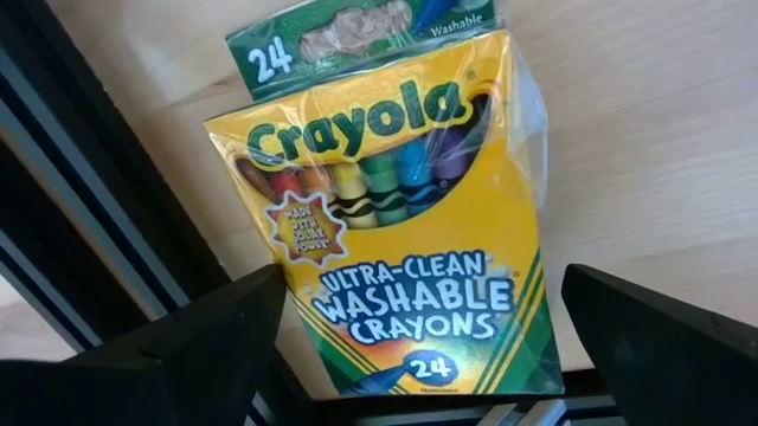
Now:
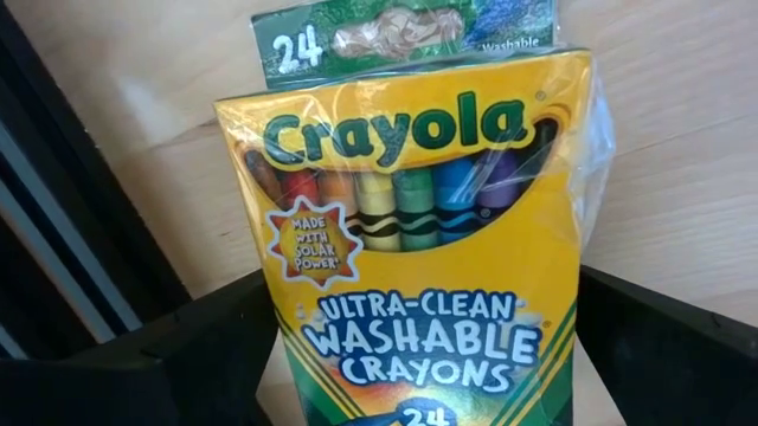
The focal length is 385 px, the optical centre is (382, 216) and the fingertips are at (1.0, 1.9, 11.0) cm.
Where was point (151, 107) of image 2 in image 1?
[165, 67]
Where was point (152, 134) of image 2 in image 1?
[168, 93]
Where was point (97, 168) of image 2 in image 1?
[121, 129]
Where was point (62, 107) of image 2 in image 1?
[82, 67]
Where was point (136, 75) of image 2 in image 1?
[150, 37]
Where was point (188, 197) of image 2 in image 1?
[204, 157]
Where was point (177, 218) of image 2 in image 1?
[194, 175]
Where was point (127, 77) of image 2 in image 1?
[141, 39]
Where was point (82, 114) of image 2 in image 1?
[99, 72]
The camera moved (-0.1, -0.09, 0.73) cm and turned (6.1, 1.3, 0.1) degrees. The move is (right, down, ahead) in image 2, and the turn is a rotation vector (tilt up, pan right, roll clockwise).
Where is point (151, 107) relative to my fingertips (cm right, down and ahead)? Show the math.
Same point in image 1: (165, 67)
Lens distortion: small
With the camera's turn undone = (165, 67) rotated by (-6.1, -1.3, -0.1) degrees = (161, 111)
Shift in x = 161 − 151 = 10 px
Pixels from centre = 161 − 382 = -221 px
Depth = (focal length × move right − pixels from centre × move ahead) / shift = (385 × (-0.1) − (-221) × 0.73) / 10 = (-38.5 − (-161.33)) / 10 = 122.83 / 10 = 12.3 cm
Right of the camera = (x − centre x) × depth / focal length = (151 − 382) × 12.3 / 385 = -7.4 cm
Down from the camera = (y − centre y) × depth / focal length = (107 − 216) × 12.3 / 385 = -3.5 cm
Offset = (right, down, depth) − fingertips = (-7.4, -3.5, 12.3) − (1.0, 1.9, 11.0) = (-8.4, -5.4, 1.3) cm
Between the fingers? no
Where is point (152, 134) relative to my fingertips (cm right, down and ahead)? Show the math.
Same point in image 1: (168, 93)
Lens distortion: small
With the camera's turn undone = (168, 93) rotated by (-6.1, -1.3, -0.1) degrees = (162, 136)
Shift in x = 162 − 152 = 10 px
Pixels from centre = 162 − 382 = -220 px
Depth = (focal length × move right − pixels from centre × move ahead) / shift = (385 × (-0.1) − (-220) × 0.73) / 10 = (-38.5 − (-160.6)) / 10 = 122.1 / 10 = 12.2 cm
Right of the camera ≈ -7.4 cm
Down from the camera ≈ -2.7 cm
Offset = (right, down, depth) − fingertips = (-7.4, -2.7, 12.2) − (1.0, 1.9, 11.0) = (-8.4, -4.6, 1.2) cm
Between the fingers? no
